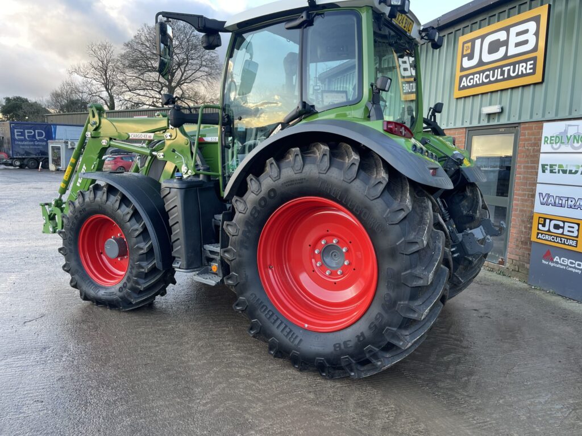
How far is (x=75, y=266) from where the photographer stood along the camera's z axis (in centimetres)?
424

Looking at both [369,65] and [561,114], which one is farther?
[561,114]

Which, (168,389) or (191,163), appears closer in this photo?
(168,389)

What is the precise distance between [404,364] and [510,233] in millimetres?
3394

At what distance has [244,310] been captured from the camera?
3139 mm

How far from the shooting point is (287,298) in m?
3.18

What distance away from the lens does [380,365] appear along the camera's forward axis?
265 centimetres

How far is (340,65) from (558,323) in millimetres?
3303

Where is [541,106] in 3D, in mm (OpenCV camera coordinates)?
(3103, -1381, 5137)

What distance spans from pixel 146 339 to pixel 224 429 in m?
1.42

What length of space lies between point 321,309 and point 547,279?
3.51m

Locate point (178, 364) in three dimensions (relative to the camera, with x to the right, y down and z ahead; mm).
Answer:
(-836, 1094, 3092)

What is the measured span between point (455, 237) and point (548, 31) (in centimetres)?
340

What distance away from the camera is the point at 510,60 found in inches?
216

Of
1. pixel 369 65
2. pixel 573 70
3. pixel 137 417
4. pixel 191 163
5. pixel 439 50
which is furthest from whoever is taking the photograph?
pixel 439 50

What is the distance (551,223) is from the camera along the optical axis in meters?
5.01

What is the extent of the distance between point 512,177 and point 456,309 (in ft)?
7.59

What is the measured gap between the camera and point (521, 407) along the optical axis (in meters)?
2.65

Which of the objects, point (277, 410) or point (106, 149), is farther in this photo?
point (106, 149)

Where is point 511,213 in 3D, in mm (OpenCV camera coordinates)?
(2995, -58, 5633)

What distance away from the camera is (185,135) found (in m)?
4.14

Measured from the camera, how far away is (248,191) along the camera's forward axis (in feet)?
10.0

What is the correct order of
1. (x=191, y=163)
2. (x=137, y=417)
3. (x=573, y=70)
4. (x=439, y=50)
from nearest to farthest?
(x=137, y=417)
(x=191, y=163)
(x=573, y=70)
(x=439, y=50)
